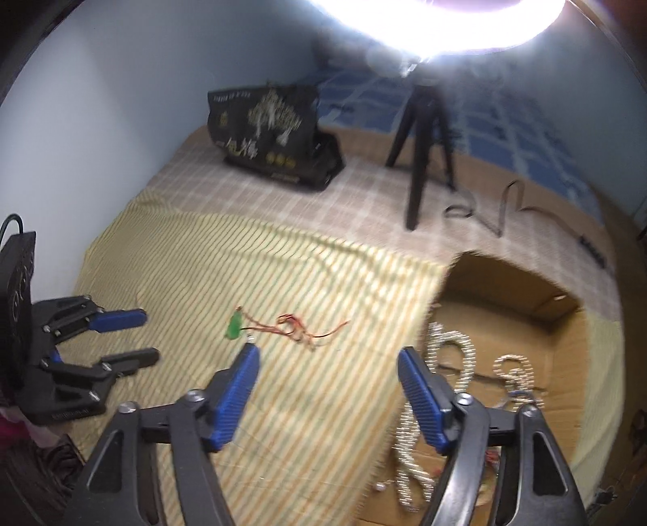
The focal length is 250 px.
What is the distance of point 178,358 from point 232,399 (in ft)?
0.693

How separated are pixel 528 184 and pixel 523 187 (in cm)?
3.0

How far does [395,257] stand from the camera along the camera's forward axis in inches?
10.26

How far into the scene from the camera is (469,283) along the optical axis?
8.40 inches

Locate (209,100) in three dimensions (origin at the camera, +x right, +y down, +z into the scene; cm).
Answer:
(-19.8, -31.0, 30.7)

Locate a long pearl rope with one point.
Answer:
[468, 356]

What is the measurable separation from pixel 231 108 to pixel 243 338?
338mm

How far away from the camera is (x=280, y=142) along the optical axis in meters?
0.294

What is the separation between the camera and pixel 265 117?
0.279m

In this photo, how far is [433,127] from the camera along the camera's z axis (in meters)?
0.212

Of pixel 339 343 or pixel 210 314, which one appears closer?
pixel 339 343

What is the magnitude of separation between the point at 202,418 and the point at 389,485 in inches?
7.17

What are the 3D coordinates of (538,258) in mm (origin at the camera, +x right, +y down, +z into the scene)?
(287, -31, 245)

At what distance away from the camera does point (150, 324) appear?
0.260m

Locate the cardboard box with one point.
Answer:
(562, 324)

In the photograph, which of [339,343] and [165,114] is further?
[165,114]

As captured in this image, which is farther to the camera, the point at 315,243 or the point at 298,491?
the point at 315,243

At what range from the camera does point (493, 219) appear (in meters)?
0.282

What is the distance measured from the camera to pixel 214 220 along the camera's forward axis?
0.329 meters

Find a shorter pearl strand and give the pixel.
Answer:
(514, 364)
